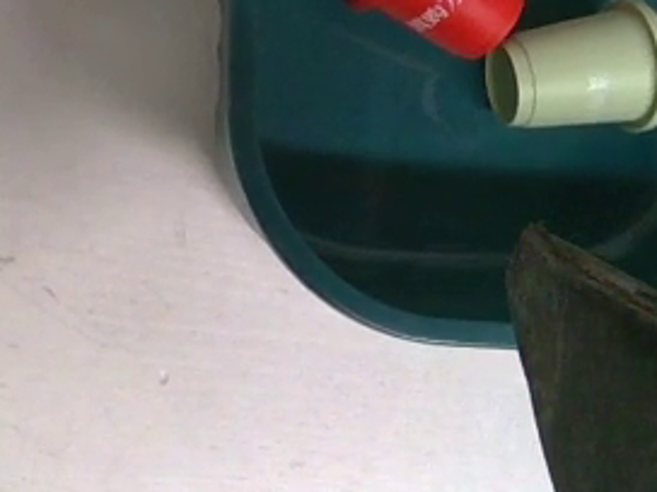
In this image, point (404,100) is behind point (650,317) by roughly 16.0 cm.
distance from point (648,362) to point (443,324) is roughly 9.9 cm
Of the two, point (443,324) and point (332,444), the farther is point (332,444).
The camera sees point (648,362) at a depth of 10.9 cm.
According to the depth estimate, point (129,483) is 25.2 cm from the camera.
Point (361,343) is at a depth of 27.2 cm.
